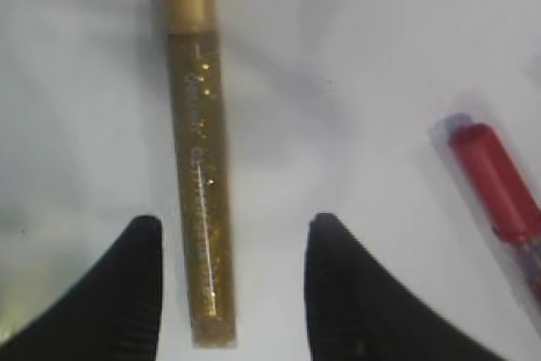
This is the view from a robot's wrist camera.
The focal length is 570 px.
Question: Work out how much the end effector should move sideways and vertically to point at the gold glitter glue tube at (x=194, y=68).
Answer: left by 1.0 cm / up by 2.8 cm

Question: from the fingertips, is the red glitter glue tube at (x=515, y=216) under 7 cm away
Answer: no

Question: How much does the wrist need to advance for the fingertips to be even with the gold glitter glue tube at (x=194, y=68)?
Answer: about 4.1 cm

